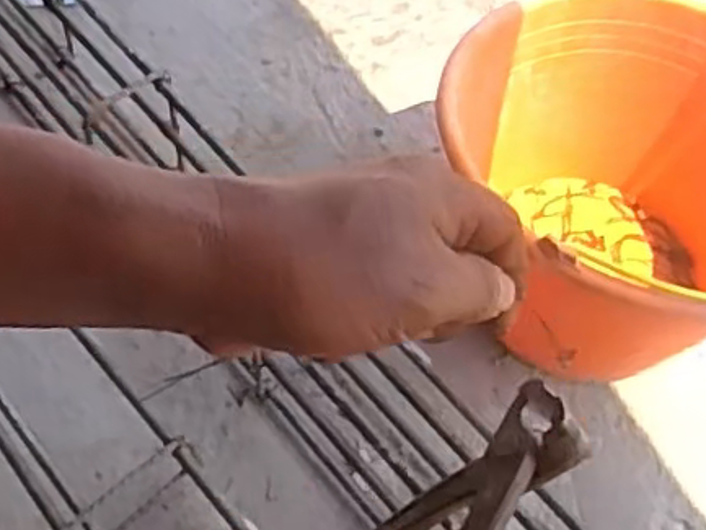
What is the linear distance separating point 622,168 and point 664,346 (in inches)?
9.57

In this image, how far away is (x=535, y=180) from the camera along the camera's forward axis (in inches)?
37.62

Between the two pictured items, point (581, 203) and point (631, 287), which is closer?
point (631, 287)

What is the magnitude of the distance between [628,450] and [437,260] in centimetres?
59.5

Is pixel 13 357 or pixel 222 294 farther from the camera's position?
pixel 13 357

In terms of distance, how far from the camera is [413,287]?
0.287m

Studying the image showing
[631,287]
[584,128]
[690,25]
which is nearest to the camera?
[631,287]

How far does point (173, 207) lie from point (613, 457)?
2.082ft

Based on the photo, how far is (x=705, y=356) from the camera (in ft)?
2.946

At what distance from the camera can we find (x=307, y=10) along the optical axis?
1069mm

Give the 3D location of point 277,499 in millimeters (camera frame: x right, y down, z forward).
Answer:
(-62, 193, 793)

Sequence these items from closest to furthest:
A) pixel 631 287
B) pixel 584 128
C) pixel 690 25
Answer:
pixel 631 287 → pixel 690 25 → pixel 584 128

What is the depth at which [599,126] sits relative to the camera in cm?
90.2

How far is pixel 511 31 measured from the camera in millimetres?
786

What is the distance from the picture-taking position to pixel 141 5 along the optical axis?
1067mm

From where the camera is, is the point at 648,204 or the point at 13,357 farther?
the point at 648,204

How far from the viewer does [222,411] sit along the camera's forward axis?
0.814m

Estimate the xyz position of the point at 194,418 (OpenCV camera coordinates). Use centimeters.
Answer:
(-13.3, 12.8, 80.8)

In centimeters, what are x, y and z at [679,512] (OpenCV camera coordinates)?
(27.0, 20.5, 80.2)

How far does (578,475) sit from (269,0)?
616mm

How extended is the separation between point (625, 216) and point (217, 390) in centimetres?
42.7

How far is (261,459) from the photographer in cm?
80.3

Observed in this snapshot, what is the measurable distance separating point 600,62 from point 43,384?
55.4cm
